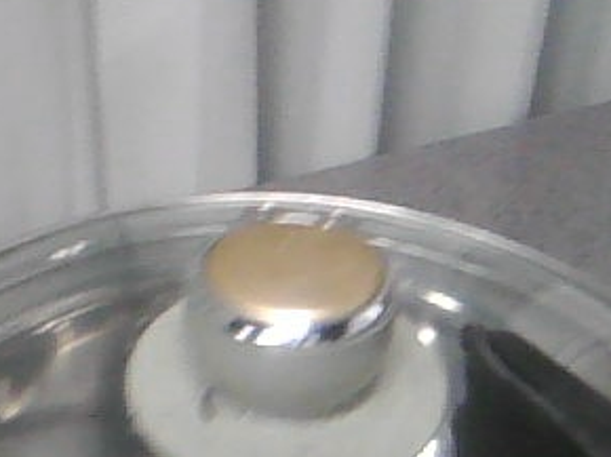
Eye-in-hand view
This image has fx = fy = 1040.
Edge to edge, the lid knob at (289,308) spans 0.040m.
